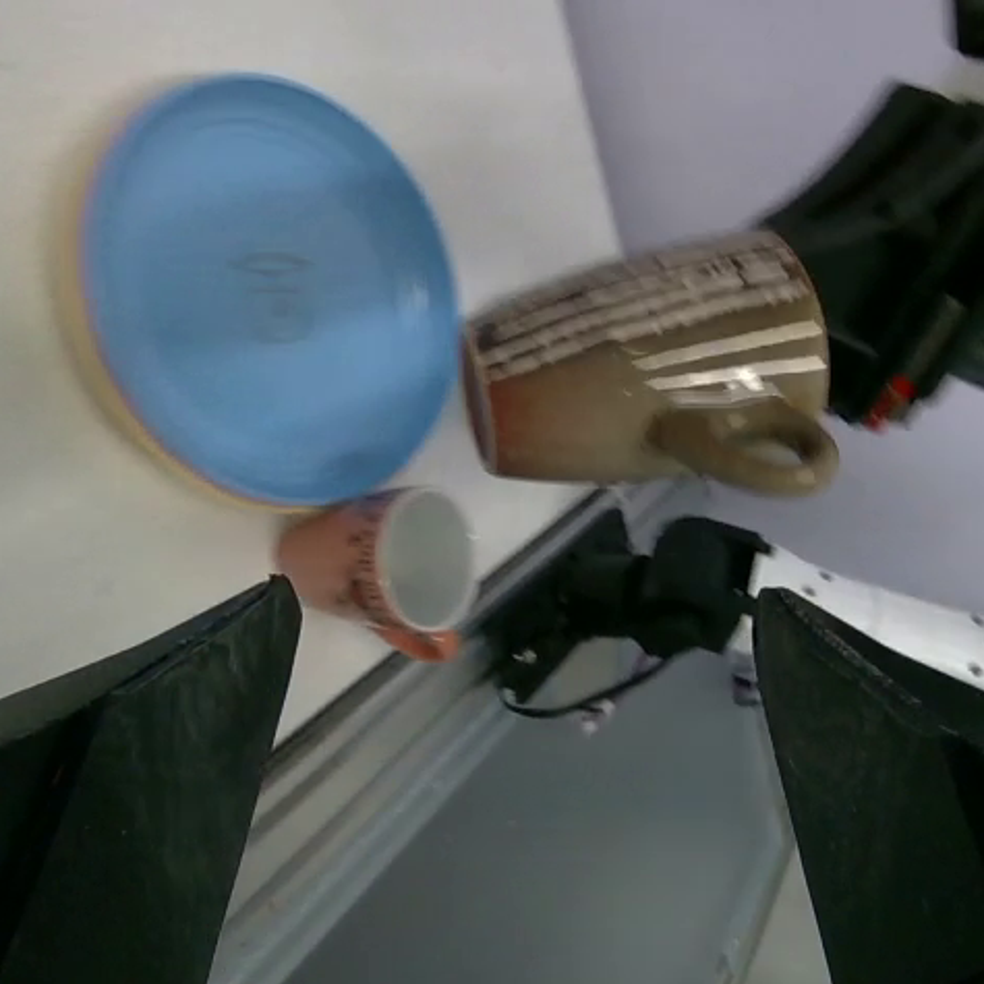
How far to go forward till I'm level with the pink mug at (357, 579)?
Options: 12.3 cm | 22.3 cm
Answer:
12.3 cm
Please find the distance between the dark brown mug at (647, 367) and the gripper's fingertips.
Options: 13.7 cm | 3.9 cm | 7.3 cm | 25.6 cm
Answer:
7.3 cm
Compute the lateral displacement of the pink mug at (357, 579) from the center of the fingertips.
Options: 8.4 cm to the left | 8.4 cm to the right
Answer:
8.4 cm to the left
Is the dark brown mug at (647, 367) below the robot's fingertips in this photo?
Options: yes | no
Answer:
no
